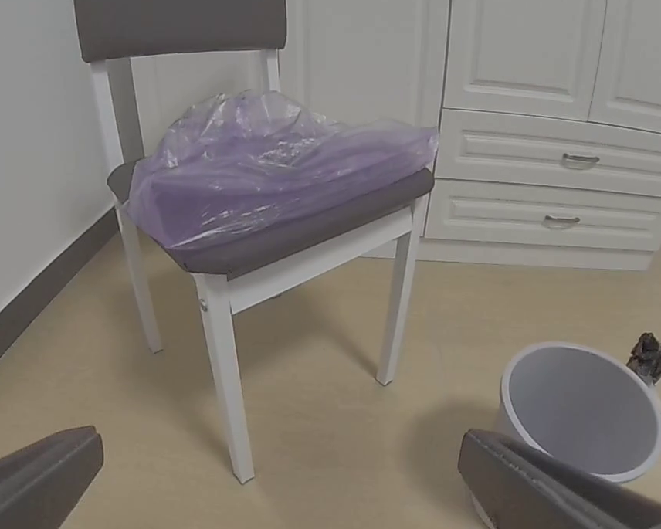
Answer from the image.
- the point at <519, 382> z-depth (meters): 0.560
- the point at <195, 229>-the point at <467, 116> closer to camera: point at <195, 229>
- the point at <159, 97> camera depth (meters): 0.934
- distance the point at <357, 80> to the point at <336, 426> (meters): 0.762
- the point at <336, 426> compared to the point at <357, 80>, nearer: point at <336, 426>
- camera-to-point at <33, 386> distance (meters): 0.691
